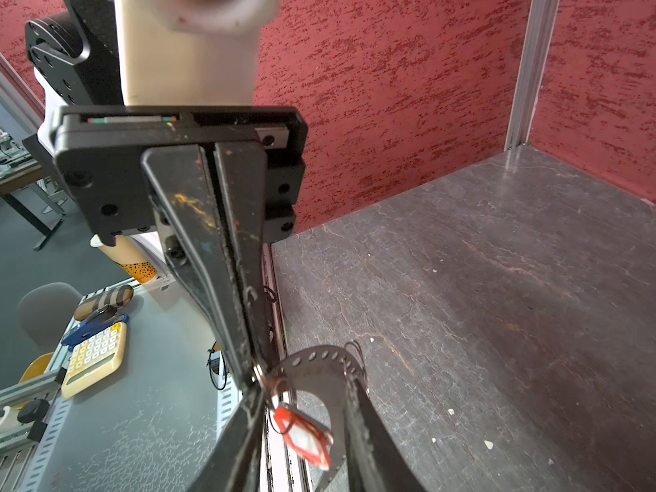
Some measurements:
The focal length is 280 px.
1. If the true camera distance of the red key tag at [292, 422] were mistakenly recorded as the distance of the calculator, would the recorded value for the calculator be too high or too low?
Too low.
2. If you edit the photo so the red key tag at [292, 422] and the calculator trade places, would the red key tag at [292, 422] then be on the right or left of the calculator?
Left.
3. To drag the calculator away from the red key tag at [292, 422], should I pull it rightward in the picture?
No.
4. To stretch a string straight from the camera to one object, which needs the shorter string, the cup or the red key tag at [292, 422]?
The red key tag.
